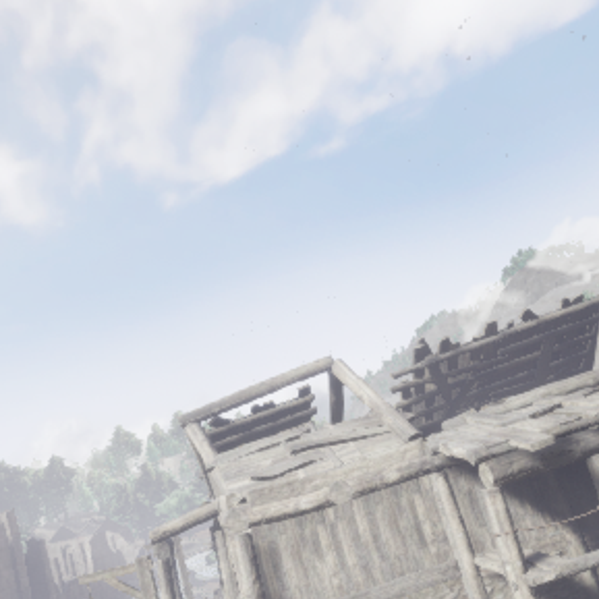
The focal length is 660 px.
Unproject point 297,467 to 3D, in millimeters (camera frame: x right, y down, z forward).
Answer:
(-52, 4172, 15952)

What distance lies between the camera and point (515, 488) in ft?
52.6

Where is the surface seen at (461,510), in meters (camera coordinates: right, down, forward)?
(3.75, 5.06, 15.72)

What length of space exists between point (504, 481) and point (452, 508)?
2.15 metres

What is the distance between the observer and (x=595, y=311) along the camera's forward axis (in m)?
24.2

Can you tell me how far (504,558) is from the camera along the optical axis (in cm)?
1337

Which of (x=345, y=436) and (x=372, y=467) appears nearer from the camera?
(x=372, y=467)

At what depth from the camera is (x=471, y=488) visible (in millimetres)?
15909

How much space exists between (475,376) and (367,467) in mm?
8897

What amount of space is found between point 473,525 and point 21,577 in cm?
4092

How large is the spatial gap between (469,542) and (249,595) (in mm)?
5265

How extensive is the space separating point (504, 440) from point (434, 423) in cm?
1032

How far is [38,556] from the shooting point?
160 ft

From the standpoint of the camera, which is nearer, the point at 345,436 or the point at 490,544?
the point at 490,544

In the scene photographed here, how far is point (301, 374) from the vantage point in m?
20.5

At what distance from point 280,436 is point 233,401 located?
9.94 feet

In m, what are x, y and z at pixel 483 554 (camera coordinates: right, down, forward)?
(4.24, 6.00, 15.41)

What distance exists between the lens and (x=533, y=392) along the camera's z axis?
17991mm

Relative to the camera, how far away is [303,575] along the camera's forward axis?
1465 centimetres

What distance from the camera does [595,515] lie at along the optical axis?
52.9 feet
